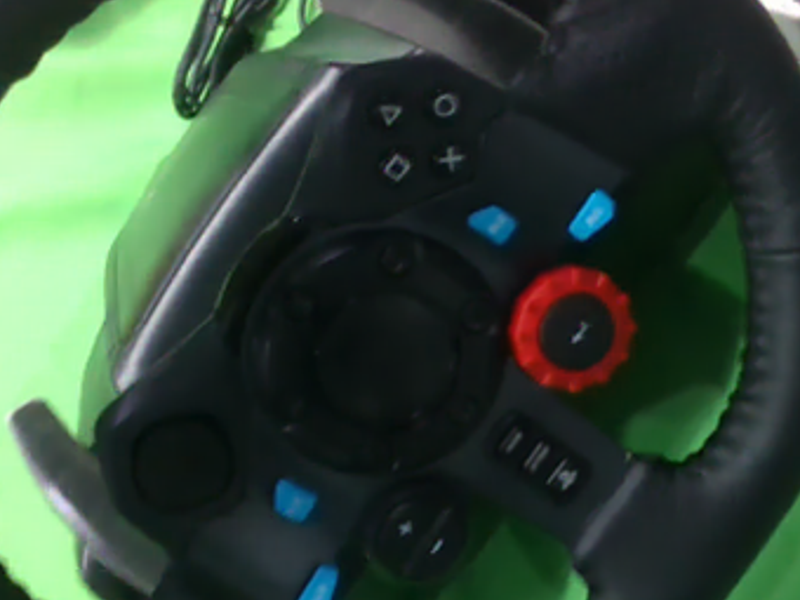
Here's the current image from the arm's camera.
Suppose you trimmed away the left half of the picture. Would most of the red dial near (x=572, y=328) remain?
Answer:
yes
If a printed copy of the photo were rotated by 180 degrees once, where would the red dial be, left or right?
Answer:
left
